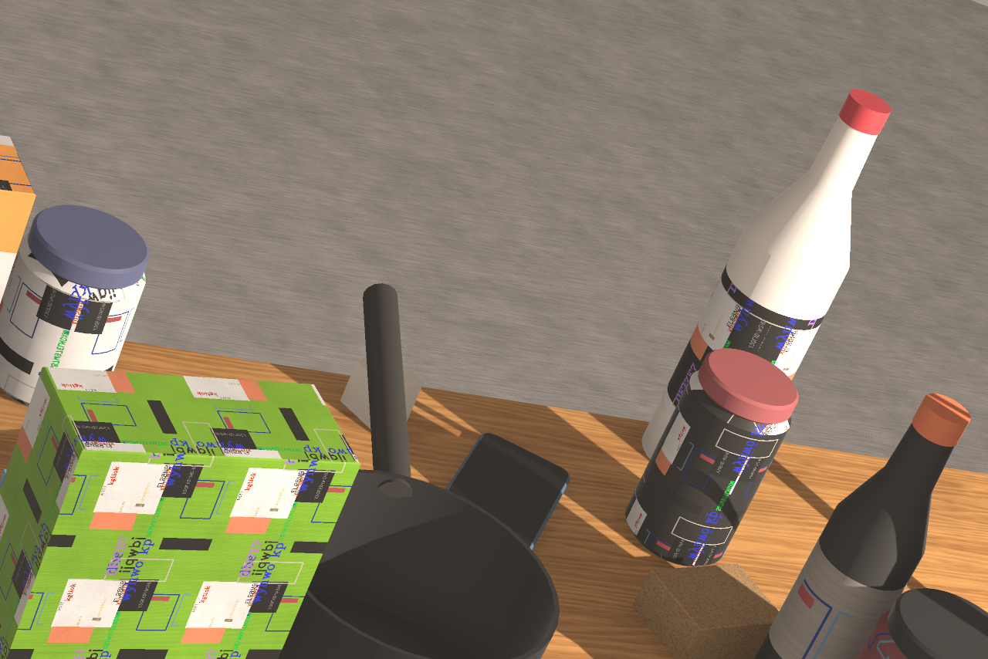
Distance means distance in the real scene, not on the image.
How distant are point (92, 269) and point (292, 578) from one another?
33.0 cm

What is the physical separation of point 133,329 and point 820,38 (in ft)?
6.502

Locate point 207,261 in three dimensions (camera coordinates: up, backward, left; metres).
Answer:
(0.081, -3.089, 0.343)

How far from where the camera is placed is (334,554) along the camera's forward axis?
1.521 metres

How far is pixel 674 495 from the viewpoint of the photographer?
1695 mm

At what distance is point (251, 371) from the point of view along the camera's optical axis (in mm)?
1725

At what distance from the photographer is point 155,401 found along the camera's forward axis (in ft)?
4.075

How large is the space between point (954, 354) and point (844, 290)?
0.181 metres

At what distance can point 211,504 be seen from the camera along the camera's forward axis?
48.77 inches

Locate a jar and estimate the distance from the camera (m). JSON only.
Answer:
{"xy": [712, 457], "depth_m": 1.674}

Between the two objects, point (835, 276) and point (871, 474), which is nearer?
point (835, 276)

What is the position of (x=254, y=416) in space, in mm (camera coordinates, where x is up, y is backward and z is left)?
(-42, -1263, 117)

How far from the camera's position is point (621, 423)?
1.853m

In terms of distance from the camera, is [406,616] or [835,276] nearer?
[406,616]

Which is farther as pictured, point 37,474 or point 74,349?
point 74,349

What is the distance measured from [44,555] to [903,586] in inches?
23.00

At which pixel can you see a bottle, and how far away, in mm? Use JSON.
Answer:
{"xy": [784, 262], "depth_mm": 1727}

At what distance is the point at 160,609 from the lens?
49.91 inches

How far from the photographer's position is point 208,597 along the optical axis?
127.6cm
